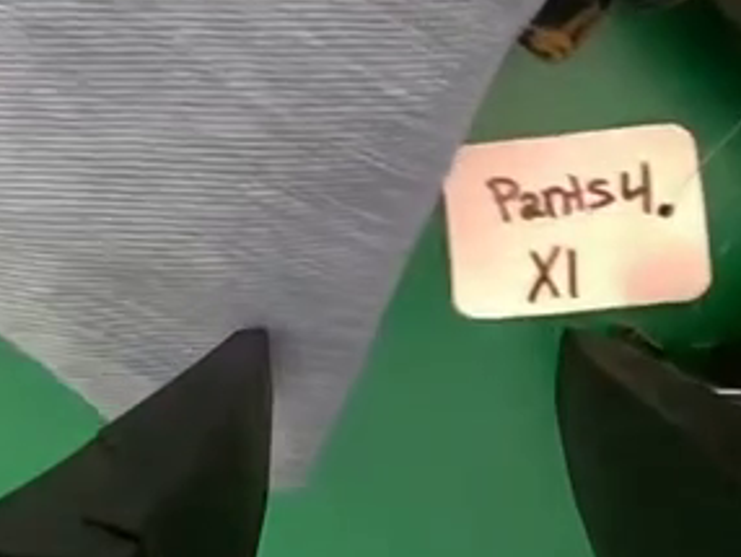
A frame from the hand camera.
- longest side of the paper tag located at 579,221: 5.2 cm
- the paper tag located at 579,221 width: 3.6 cm
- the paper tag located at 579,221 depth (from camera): 16.4 cm
